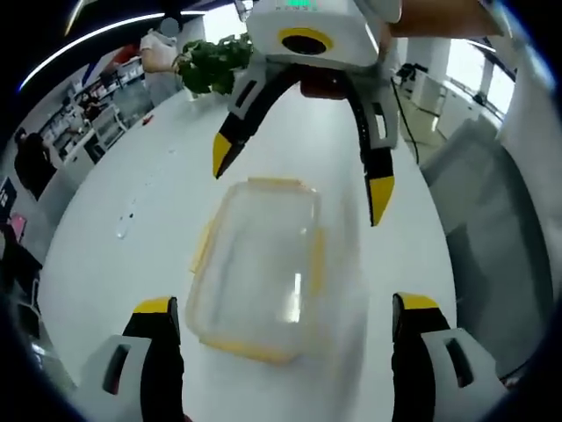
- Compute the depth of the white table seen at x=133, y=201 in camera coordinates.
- 31.4 cm
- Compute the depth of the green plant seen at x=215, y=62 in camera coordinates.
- 42.8 cm
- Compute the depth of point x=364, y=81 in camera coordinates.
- 9.8 cm
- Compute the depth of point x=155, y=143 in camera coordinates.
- 46.5 cm
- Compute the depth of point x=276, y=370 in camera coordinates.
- 14.7 cm
